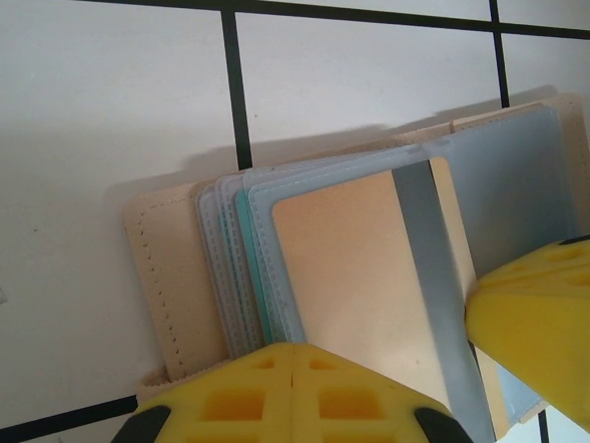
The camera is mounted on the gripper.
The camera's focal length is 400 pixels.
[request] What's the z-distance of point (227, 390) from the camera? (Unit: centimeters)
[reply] 7.1 cm
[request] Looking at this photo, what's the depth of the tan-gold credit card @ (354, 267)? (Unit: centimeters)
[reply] 10.2 cm
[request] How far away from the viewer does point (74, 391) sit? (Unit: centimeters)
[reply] 9.0 cm
